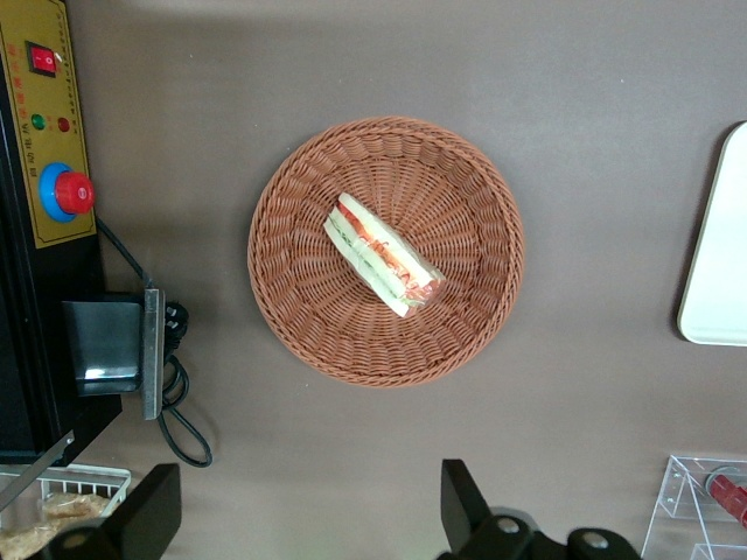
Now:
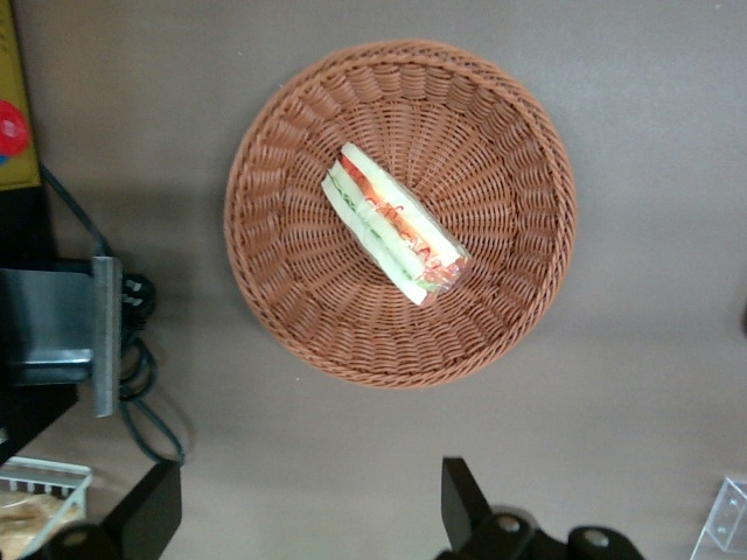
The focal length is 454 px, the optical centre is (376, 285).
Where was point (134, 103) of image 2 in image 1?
[172, 166]
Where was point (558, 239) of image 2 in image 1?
[511, 262]
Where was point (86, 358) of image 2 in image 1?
[134, 373]
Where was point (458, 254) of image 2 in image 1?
[431, 278]
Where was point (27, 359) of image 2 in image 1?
[88, 375]
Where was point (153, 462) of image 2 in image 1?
[184, 463]
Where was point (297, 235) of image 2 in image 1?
[304, 265]
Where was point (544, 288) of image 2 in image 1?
[503, 301]
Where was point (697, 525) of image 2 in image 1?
[651, 498]
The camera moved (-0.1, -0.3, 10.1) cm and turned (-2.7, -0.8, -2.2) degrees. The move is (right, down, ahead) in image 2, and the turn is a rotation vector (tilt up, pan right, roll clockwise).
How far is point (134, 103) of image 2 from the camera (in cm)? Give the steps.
In image 1: (172, 166)
Lens distortion: small
Without the rotation = (172, 166) rotated by (2.7, 0.8, 2.2) degrees = (182, 136)
Parallax in x = 182 − 134 = 48 px
Pixels from centre = 182 − 376 = -194 px
Depth = (focal length × move right − pixels from centre × move ahead) ÷ parallax = (454 × (-0.1) − (-194) × 10.1) ÷ 48 = (-45.4 − (-1959.4)) ÷ 48 = 1914 ÷ 48 = 39.9 cm
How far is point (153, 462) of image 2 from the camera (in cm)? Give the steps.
In image 1: (184, 463)
Lens distortion: small
Without the rotation = (184, 463) rotated by (2.7, 0.8, 2.2) degrees = (188, 431)
Parallax in x = 188 − 153 = 35 px
Pixels from centre = 188 − 376 = -188 px
Depth = (focal length × move right − pixels from centre × move ahead) ÷ parallax = (454 × (-0.1) − (-188) × 10.1) ÷ 35 = (-45.4 − (-1898.8)) ÷ 35 = 1853.4 ÷ 35 = 53.0 cm
